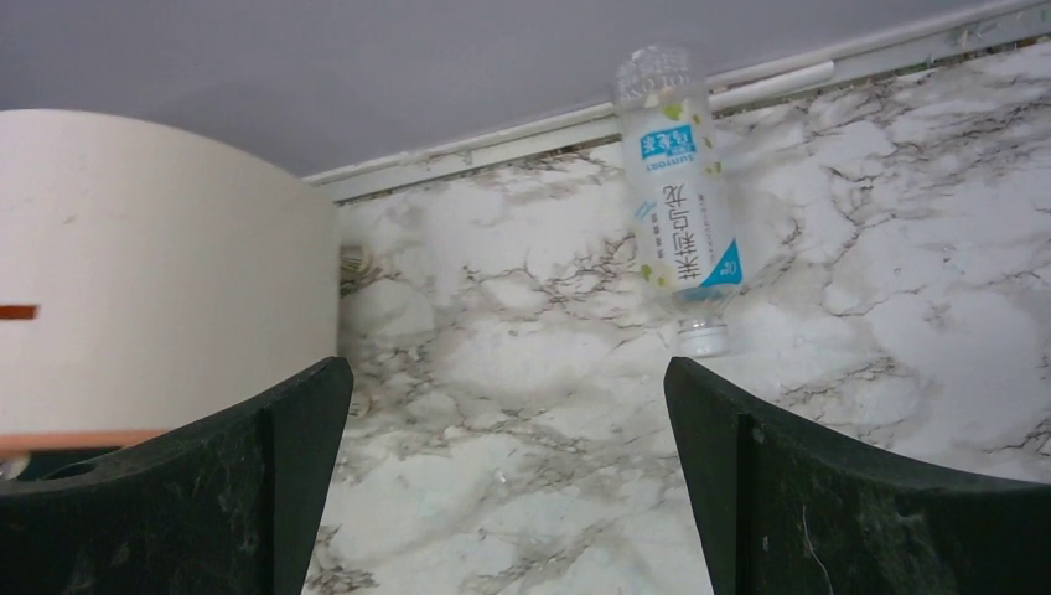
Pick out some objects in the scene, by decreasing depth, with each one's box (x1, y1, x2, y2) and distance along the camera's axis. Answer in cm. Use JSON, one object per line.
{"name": "clear plastic bottle", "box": [613, 46, 742, 358], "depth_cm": 32.2}
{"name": "white curved container", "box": [0, 110, 340, 452], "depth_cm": 28.3}

